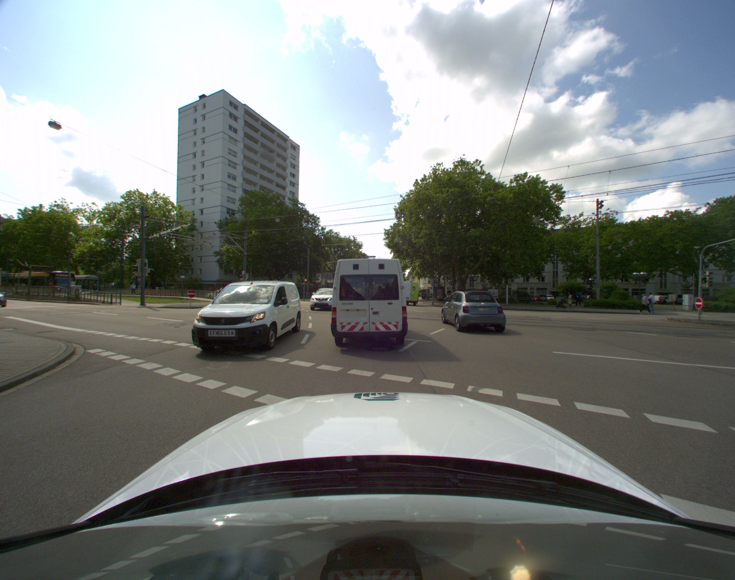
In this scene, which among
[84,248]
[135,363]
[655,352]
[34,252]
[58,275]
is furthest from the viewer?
[34,252]

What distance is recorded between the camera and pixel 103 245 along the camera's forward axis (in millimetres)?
53085

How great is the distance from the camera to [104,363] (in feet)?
18.7

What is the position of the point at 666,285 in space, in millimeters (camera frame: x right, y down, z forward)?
(72279, -612, 67552)

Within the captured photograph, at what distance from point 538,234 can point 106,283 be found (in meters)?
100

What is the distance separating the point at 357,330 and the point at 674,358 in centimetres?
716

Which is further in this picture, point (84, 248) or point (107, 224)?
point (107, 224)

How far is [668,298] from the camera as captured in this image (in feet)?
180

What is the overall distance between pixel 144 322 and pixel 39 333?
3272 mm

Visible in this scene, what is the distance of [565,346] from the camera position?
7363 mm

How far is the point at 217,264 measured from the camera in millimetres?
61068

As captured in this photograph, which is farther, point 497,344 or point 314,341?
point 314,341

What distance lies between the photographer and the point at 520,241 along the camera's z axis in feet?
124

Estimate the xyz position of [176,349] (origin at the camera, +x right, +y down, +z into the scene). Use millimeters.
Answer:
(-5032, 1538, 7065)

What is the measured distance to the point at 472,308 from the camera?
31.4 ft

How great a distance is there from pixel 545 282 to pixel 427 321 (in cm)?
7755

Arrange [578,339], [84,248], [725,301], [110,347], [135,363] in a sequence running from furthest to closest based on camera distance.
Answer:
[84,248] → [725,301] → [578,339] → [110,347] → [135,363]

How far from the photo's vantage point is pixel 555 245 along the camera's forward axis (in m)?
54.5

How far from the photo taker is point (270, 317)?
23.2ft

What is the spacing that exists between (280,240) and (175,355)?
1891 inches

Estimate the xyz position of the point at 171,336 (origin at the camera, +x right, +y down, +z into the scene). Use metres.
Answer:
(-6.54, 1.56, 8.96)

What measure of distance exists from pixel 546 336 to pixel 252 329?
8897mm

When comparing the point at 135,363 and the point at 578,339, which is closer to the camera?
the point at 135,363
